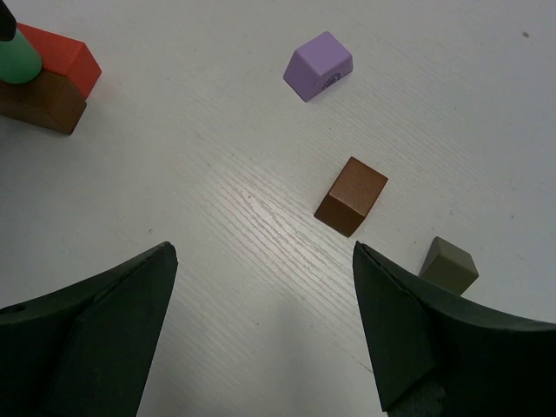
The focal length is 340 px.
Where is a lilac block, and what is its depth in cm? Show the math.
Location: (319, 62)
Edge pixels: (289, 83), (343, 47)
Span in the image = √((343 - 289)² + (83 - 47)²) = 65 px
True span ≈ 4.9 cm
Distance = focal length × true span / span in the image = 340 × 4.9 / 65 = 25.6 cm
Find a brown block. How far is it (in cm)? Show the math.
Location: (354, 193)
Edge pixels: (332, 227), (369, 168)
Span in the image = √((369 - 332)² + (227 - 168)²) = 70 px
True span ≈ 4.7 cm
Distance = focal length × true span / span in the image = 340 × 4.7 / 70 = 22.8 cm
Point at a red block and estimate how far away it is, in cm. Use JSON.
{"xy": [68, 58], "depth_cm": 23.3}
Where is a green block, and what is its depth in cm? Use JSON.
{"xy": [448, 267], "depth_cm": 22.1}
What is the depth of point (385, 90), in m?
0.279
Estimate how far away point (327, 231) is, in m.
0.241
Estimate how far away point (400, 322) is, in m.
0.093
